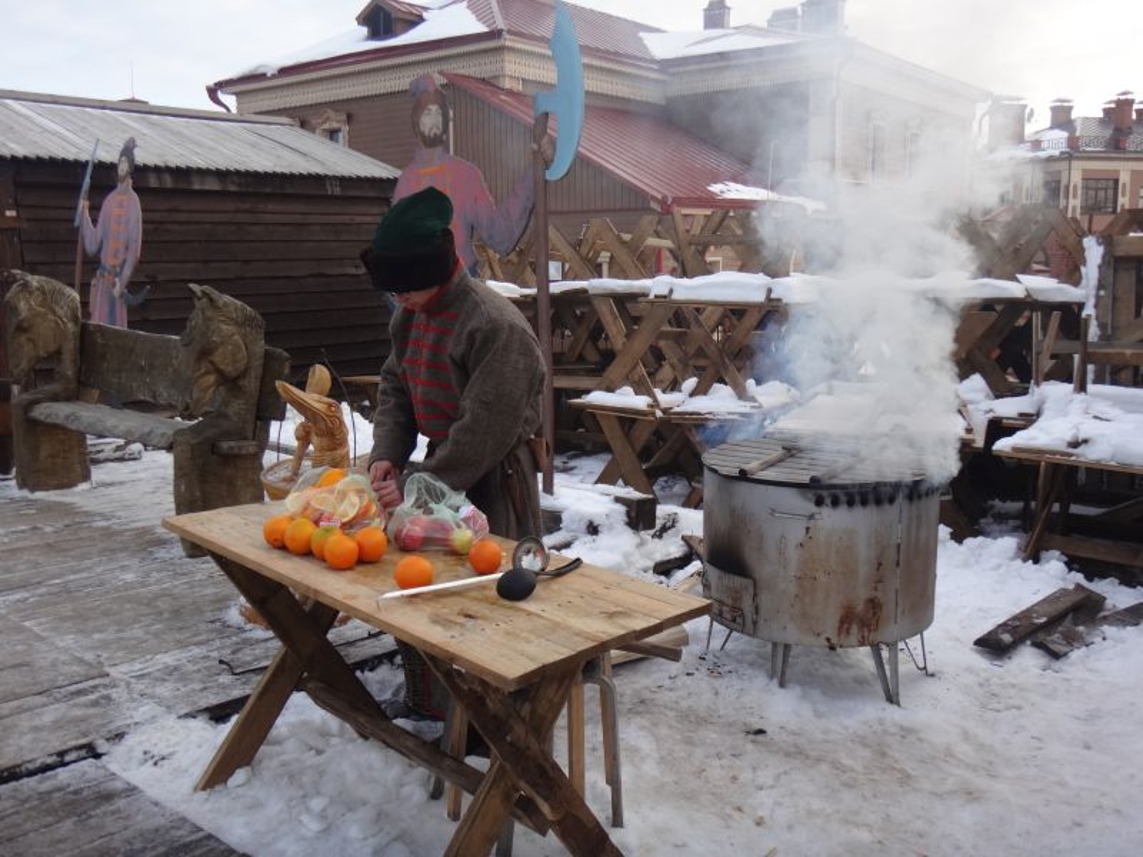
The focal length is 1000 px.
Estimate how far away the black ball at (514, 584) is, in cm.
266.4
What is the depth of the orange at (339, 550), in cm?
292.0
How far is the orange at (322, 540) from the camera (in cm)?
302.3
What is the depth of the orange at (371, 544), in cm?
299.8
